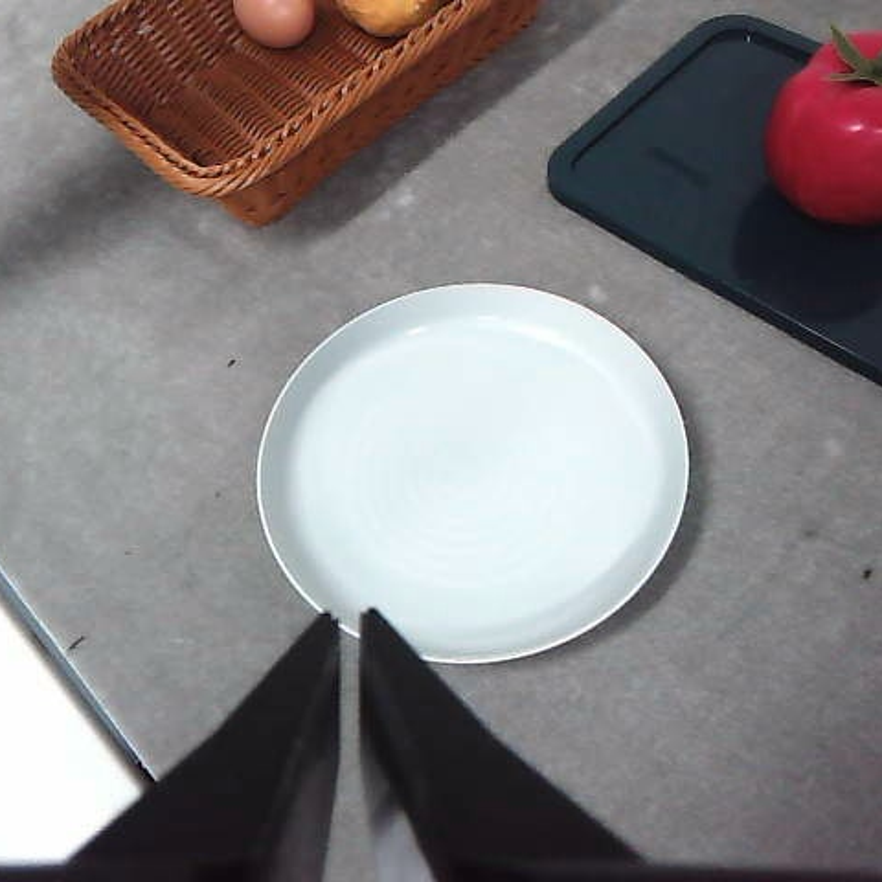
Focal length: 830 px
teleop here, will the plate @ x=474, y=458 fit between the pads at 0.1 m open? Yes or no?
No
Please identify which of the tray @ x=664, y=166 and the tomato @ x=842, y=127 is nearest the camera.
tomato
Camera distance of the plate @ x=474, y=458 in m? Digits only.
0.376
